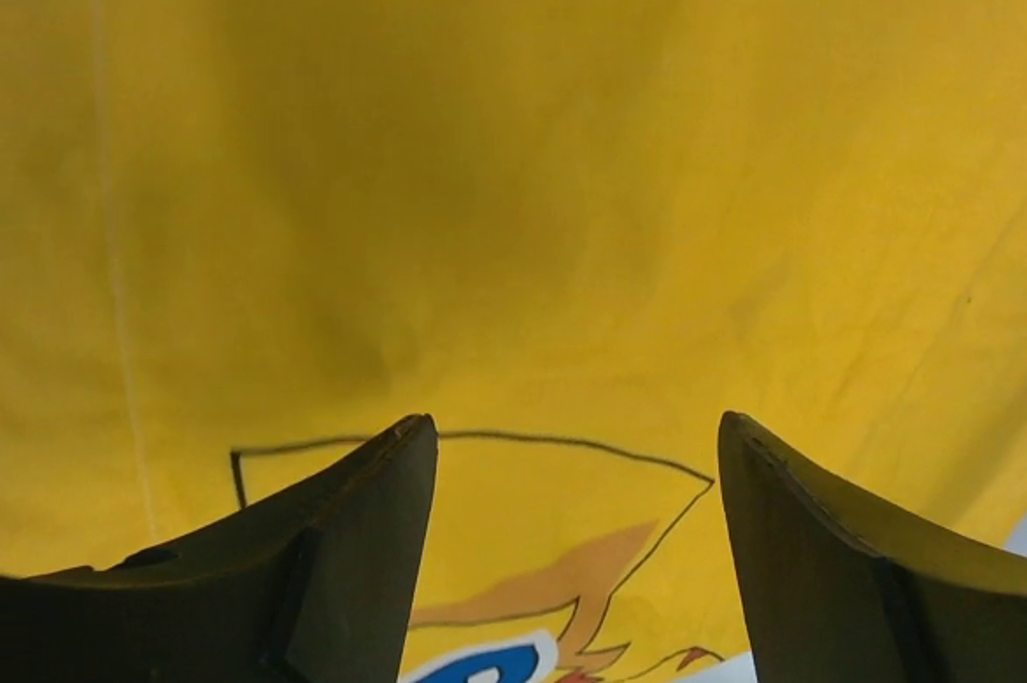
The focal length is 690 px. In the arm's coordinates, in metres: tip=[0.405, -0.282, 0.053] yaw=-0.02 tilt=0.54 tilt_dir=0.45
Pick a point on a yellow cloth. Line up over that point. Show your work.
Yellow cloth: at (617, 184)
Spot straight below the gripper: (518, 359)
Gap right in the picture: about 0.025 m
Gap up in the picture: about 0.042 m
Picture right, in the arm's axes = (cos(yaw), sin(yaw)) = (cos(-0.02), sin(-0.02)) = (1.000, -0.020)
Picture up, in the arm's axes = (-sin(yaw), cos(yaw)) = (0.020, 1.000)
Move = gap right * picture right + gap up * picture up = 0.025 * (1.000, -0.020) + 0.042 * (0.020, 1.000) = (0.026, 0.042) m
Goal = tip + move = (0.405, -0.282) + (0.026, 0.042) = (0.431, -0.240) m
Length of the move = sqrt(0.026^2 + 0.042^2) = 0.049 m
Lined up before the move (within 0.02 m)? 0.049 >= 0.02, so no
